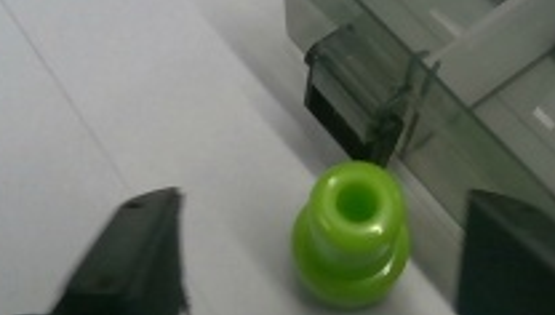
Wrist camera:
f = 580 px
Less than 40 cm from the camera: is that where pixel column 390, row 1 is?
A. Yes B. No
A. Yes
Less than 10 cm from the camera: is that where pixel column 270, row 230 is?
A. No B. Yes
A. No
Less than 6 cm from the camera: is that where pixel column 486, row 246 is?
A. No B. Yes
A. No
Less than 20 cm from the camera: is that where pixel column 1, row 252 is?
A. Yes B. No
A. Yes
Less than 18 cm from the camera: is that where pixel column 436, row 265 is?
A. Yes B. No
A. Yes
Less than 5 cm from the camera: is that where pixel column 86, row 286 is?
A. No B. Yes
A. No
